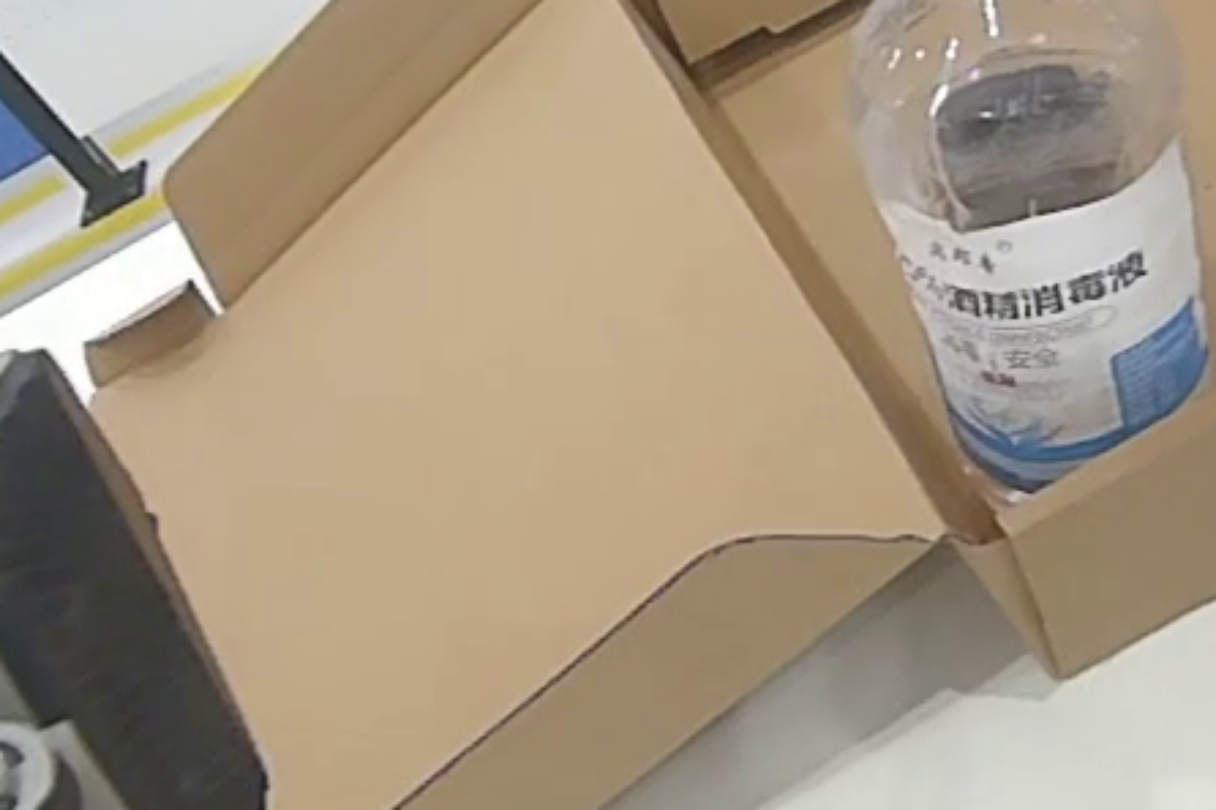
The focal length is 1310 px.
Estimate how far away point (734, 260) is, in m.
0.347
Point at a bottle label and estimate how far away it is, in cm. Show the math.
Position in the image: (1067, 331)
Endpoints: (935, 350), (1199, 295)
Size in pixels = √((1199 - 935)² + (350 - 295)²) = 270 px
Physical size ≈ 5.6 cm
Distance = focal length × physical size / size in pixels = 1310 × 5.6 / 270 = 27.2 cm
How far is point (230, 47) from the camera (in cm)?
246.8
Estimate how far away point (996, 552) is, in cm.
27.3
